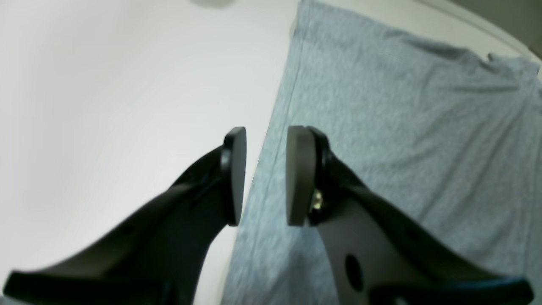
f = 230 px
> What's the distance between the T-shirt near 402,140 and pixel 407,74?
Straight line: 138 millimeters.
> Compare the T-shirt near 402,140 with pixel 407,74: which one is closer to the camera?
The T-shirt near 402,140, it seems.
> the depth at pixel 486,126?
375 millimeters from the camera.
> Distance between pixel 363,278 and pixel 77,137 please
About 317 millimeters apart.
